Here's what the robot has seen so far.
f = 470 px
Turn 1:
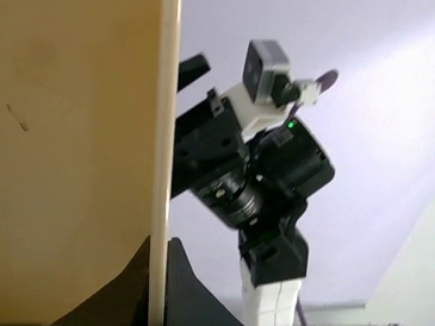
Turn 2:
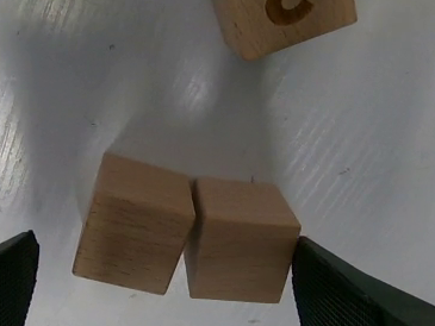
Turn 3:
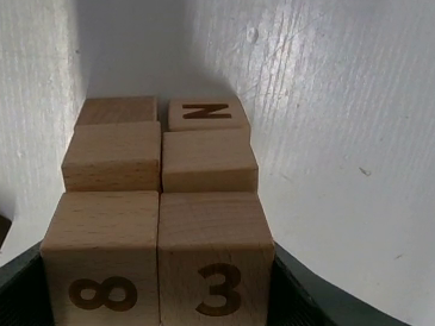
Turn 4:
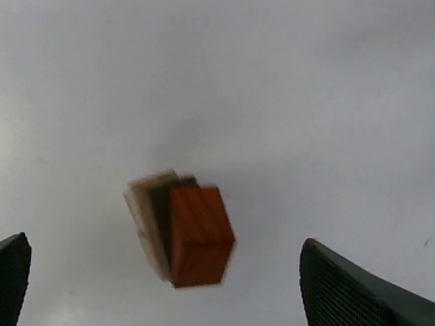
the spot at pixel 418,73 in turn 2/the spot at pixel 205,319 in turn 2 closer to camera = The spot at pixel 418,73 in turn 2.
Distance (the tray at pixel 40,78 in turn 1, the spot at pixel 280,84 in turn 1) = 26.4 centimeters.
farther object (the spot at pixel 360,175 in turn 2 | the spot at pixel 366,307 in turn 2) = The spot at pixel 360,175 in turn 2.
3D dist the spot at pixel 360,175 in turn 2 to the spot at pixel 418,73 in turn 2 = 3.9 centimeters.
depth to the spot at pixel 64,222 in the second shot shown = 15.9 centimeters.
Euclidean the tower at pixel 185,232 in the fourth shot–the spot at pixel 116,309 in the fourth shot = 17.7 centimeters.
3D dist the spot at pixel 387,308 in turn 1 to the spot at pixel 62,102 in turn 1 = 103.5 centimeters.
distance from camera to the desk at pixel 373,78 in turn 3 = 19.7 centimeters.
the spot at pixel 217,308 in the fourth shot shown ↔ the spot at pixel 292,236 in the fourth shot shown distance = 9.6 centimeters.
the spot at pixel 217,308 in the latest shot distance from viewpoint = 41.3 centimeters.
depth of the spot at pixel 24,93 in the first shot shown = 13.1 centimeters.
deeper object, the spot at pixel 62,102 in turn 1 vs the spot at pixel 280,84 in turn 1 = The spot at pixel 280,84 in turn 1.
